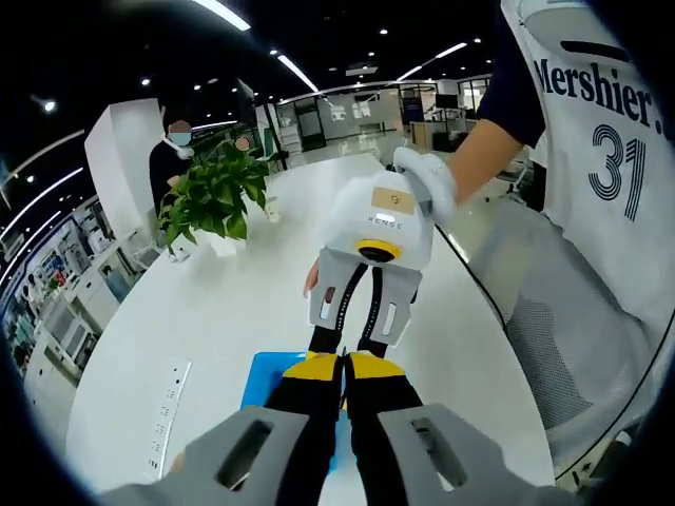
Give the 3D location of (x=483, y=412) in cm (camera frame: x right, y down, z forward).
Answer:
(18.2, 20.2, 18.5)

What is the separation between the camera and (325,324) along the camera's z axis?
0.554ft

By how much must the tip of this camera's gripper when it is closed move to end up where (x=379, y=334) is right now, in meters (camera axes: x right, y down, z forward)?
(0.026, 0.003, 0.046)

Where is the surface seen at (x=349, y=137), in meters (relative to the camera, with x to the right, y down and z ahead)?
(0.244, -3.351, 5.766)

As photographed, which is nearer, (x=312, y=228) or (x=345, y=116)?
(x=312, y=228)

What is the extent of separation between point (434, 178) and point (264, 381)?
32.4 cm

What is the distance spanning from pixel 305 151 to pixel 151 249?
17.292 feet

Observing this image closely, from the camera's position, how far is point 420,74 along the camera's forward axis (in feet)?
14.095

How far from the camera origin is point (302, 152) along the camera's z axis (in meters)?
5.985

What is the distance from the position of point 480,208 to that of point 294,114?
5660mm

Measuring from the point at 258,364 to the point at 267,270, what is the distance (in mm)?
305

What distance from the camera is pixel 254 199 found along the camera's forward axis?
1.951 ft

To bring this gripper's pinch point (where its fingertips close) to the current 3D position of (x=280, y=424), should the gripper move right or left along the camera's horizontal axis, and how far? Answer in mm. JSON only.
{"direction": "left", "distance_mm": 21}

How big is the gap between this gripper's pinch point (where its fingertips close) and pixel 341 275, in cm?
7.2

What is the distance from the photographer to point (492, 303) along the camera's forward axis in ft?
1.095

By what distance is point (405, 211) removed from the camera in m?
0.119

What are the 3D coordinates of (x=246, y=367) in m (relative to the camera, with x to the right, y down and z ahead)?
(-0.161, 0.193, 0.319)

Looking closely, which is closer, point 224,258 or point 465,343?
point 465,343

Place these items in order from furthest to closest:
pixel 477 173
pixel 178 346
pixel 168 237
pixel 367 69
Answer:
pixel 367 69 → pixel 168 237 → pixel 178 346 → pixel 477 173

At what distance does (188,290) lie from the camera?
0.541 m

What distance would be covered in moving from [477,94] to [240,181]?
6508mm

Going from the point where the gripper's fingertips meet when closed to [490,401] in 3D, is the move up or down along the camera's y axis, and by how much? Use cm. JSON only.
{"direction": "down", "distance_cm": 13.4}

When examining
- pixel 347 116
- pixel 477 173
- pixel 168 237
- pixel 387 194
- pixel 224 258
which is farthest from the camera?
pixel 347 116

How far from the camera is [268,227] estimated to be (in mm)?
767

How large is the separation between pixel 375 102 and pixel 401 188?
6666mm

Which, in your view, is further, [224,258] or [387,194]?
[224,258]

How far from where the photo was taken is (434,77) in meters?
4.337
